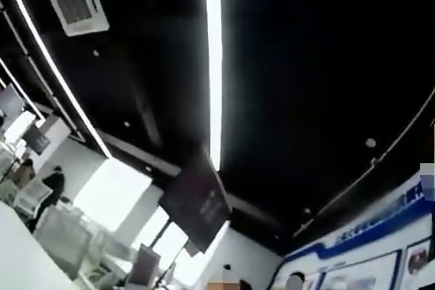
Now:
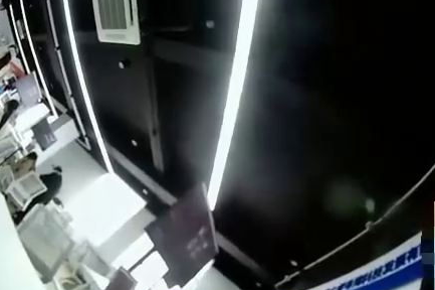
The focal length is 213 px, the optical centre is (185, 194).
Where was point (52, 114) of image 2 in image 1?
[39, 118]
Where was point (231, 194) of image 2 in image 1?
[233, 152]
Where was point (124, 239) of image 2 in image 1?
[138, 218]
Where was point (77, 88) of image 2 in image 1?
[57, 86]
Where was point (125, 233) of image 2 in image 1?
[138, 212]
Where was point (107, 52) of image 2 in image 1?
[79, 45]
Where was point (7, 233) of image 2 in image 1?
[26, 242]
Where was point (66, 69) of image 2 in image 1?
[42, 72]
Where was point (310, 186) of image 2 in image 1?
[309, 132]
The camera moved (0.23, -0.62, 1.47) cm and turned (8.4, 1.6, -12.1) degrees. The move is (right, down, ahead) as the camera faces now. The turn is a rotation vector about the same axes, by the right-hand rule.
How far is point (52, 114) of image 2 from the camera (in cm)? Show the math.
In image 1: (39, 118)
Lens distortion: too large to triangulate
Estimated depth ~ 577.4 cm
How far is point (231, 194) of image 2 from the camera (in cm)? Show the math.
In image 1: (233, 152)
Lens distortion: small
Corrected for the turn = (233, 152) rotated by (-8.4, -1.6, 12.1) degrees = (230, 194)
Disparity in x = 230 - 231 = -1 px, too small to triangulate
Estimated depth ~ 309.1 cm
